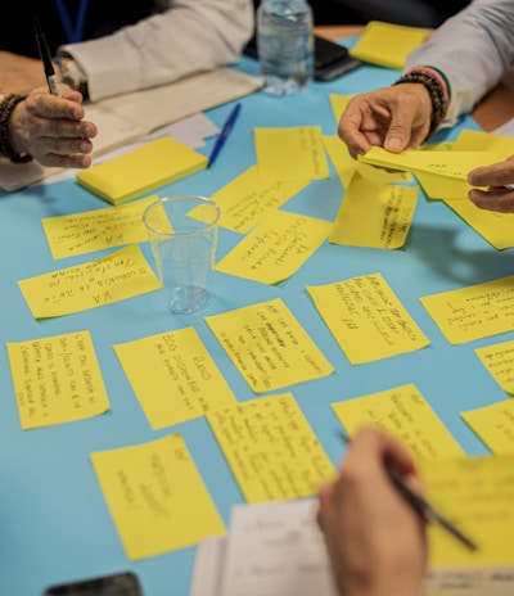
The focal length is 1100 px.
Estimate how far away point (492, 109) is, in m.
1.25
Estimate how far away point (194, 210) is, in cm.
103.2
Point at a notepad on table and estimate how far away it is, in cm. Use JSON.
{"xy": [141, 170], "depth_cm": 112.8}
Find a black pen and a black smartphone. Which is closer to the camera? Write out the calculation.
Black pen: pixel (422, 504), depth ≈ 69.1 cm
Black smartphone: pixel (323, 58), depth ≈ 132.5 cm
Comparison: 69.1 < 132.5
Answer: black pen
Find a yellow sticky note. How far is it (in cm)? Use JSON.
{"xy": [432, 161], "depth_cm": 101.6}
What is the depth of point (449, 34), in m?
1.25
